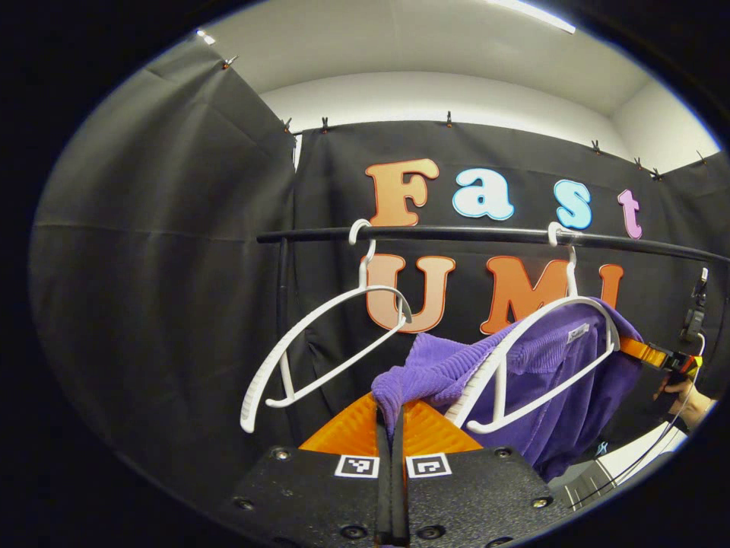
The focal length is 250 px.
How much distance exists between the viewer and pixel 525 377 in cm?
15.1

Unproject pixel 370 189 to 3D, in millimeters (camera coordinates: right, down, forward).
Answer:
(16, -344, 830)

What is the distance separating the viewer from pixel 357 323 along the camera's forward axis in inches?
35.39

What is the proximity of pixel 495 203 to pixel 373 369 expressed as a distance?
846 millimetres

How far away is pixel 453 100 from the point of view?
998mm

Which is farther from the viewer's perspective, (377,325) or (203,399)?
(377,325)

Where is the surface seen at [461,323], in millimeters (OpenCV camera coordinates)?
(323, 192, 760)

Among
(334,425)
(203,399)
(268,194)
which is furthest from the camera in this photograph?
(268,194)

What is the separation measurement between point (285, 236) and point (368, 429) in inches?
11.45

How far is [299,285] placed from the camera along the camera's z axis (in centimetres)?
90.9

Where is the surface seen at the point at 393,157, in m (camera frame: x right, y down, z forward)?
(0.097, -0.500, 0.815)

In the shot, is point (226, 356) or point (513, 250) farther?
point (513, 250)

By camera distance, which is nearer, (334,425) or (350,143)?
(334,425)

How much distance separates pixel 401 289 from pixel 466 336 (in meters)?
0.291

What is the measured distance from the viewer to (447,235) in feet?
0.814

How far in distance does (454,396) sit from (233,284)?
1.988 ft

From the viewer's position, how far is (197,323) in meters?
0.433

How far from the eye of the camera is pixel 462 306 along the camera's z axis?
29.90 inches

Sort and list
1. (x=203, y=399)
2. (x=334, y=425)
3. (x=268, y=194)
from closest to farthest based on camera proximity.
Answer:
(x=334, y=425) → (x=203, y=399) → (x=268, y=194)

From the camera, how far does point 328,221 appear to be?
2.882 feet

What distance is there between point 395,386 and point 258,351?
65.8 centimetres

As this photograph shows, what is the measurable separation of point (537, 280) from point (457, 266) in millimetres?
326

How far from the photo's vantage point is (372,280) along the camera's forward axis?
85.1 centimetres
